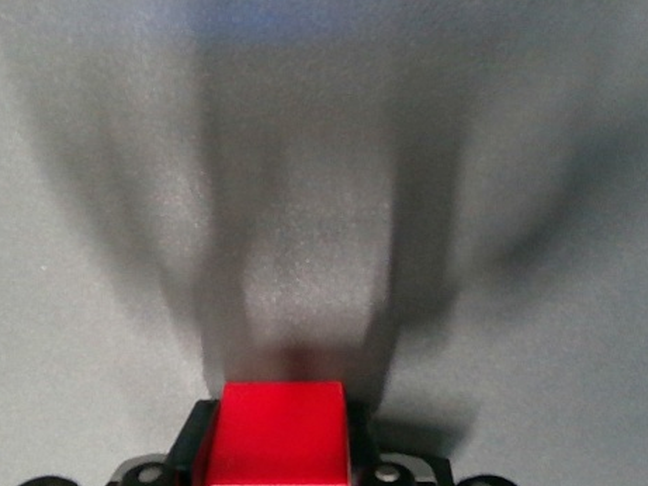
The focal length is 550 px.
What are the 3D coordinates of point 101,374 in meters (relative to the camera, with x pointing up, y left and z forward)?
(-0.037, 0.063, 0.151)

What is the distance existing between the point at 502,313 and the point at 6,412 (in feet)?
0.48

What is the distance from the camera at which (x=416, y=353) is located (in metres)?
0.15

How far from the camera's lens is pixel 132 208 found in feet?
0.40

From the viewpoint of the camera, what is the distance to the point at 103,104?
0.362 feet

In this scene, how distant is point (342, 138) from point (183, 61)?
0.04 m

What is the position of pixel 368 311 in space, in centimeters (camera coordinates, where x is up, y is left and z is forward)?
(-1.8, -1.1, 14.1)

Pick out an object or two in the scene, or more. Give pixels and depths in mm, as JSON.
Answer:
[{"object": "red cube", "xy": [276, 451], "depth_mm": 135}]

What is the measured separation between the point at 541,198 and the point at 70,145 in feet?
0.34

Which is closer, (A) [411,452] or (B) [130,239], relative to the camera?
(B) [130,239]

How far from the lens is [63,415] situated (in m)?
0.16

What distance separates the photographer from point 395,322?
143 millimetres

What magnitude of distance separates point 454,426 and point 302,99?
0.11m

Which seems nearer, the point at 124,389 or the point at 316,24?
the point at 316,24

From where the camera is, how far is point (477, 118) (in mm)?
114

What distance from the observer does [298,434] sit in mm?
140

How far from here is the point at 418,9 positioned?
102 millimetres

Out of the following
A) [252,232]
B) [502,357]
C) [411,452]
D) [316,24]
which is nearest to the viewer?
[316,24]
